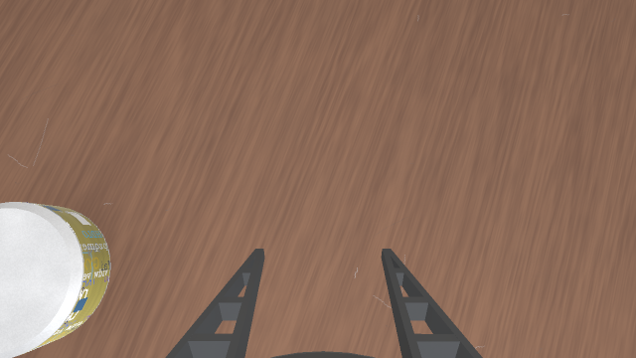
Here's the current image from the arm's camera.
Query: What's the distance from my viewpoint to the spot at (592, 24)? Report lengths in inches. Use a full sentence.
Result: In this image, the depth of the spot at (592, 24) is roughly 10.4 inches.
Query: Can you tell how far the can at (47, 273) is from the camera? Report lengths in inches. Use a full sentence.
Result: Along the camera's viewing axis, the can at (47, 273) is 7.0 inches out.
Query: Find the distance between the can at (47, 273) and the spot at (371, 117). Report lengths in inches. Use a full sentence.
Result: The actual distance between the can at (47, 273) and the spot at (371, 117) is close to 8.7 inches.
